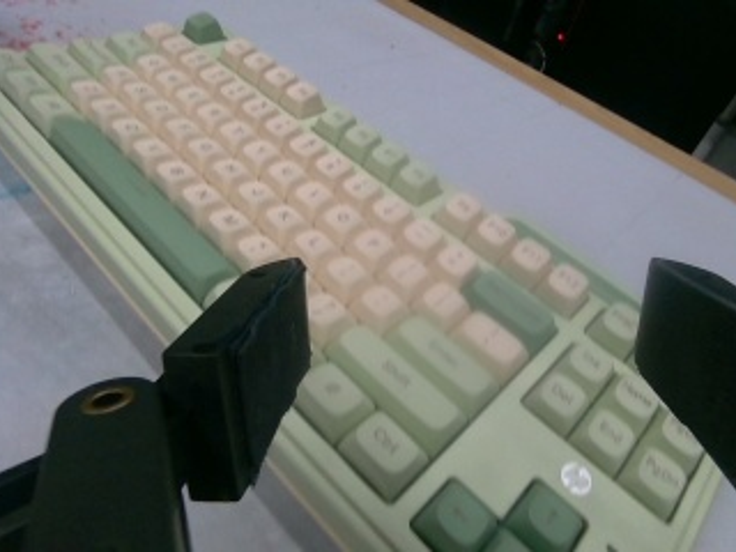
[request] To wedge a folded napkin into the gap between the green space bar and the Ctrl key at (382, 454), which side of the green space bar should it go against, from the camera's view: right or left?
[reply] right
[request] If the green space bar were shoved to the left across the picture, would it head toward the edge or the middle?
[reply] the edge
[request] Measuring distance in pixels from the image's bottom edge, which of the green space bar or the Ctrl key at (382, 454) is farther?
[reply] the green space bar
